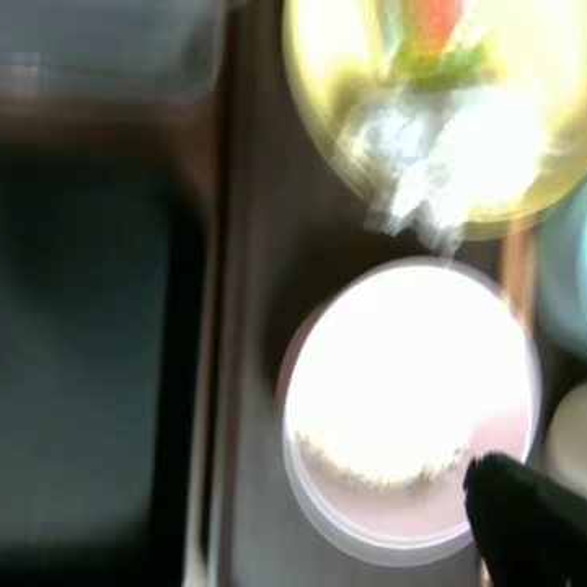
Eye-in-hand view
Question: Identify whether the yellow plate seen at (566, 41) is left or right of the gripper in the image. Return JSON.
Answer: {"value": "right"}

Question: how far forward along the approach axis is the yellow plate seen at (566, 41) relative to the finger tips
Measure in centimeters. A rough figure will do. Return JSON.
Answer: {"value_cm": 24}

